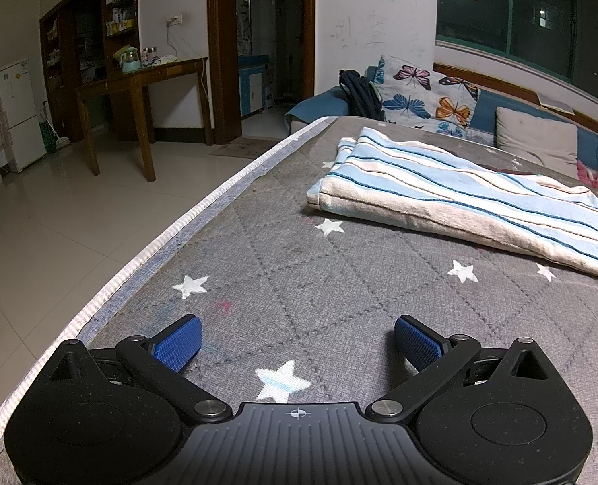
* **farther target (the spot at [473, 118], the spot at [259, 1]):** the spot at [259, 1]
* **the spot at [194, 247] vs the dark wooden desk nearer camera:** the spot at [194, 247]
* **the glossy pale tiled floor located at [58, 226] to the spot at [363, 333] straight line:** 2.05 m
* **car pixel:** can't see any car
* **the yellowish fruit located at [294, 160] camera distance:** no yellowish fruit visible
